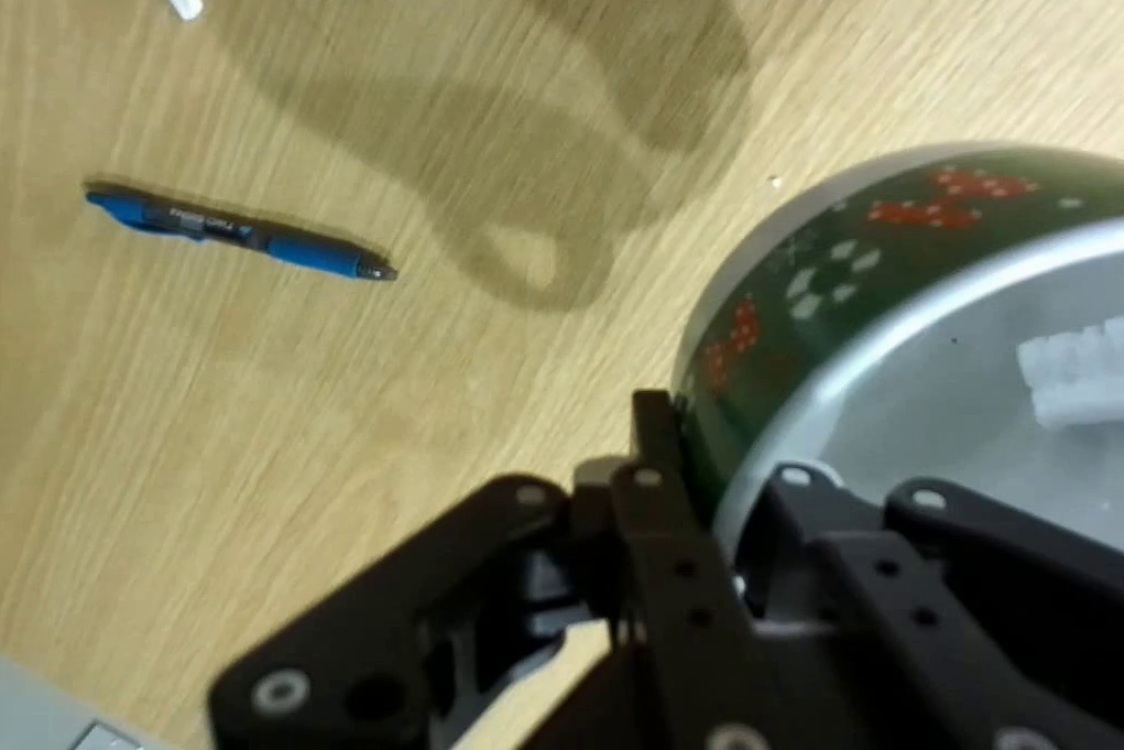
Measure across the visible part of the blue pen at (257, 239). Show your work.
True size ≈ 14.1 cm
Edges: (84, 196), (396, 274)
Size in the image = √((396 - 84)² + (274 - 196)²) = 322 px
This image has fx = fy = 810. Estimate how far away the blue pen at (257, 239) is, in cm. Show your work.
Depth = focal length × true size / size in the image = 810 × 14.1 / 322 = 35.5 cm
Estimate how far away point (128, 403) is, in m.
0.405
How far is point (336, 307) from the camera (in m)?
0.347
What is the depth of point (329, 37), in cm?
29.2
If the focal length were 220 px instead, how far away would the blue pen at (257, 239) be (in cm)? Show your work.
Depth = focal length × true size / size in the image = 220 × 14.1 / 322 = 9.6 cm
